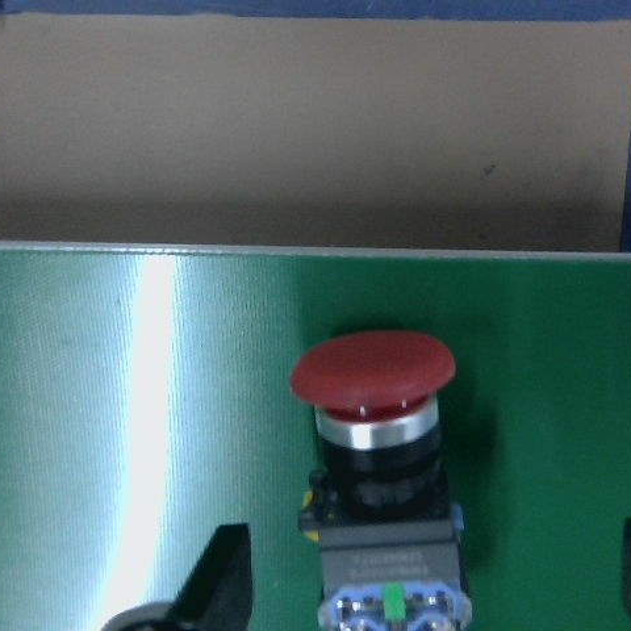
Lining up the fingers on the red button seen at 368,371 means moving them 0.016 m left and 0.046 m up.
The distance between the lens and the red button seen at 368,371 is 0.143 m.
